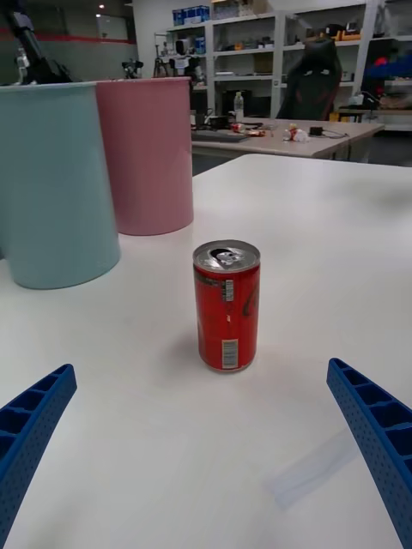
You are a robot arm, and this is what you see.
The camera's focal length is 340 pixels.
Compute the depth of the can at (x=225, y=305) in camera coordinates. 0.8 ft.
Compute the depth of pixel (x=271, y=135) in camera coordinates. 6.2 ft.
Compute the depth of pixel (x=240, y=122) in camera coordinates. 7.8 ft.
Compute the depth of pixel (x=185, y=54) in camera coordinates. 18.5 ft.
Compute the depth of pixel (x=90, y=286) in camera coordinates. 1.4 ft.
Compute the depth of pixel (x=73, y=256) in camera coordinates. 1.3 ft.
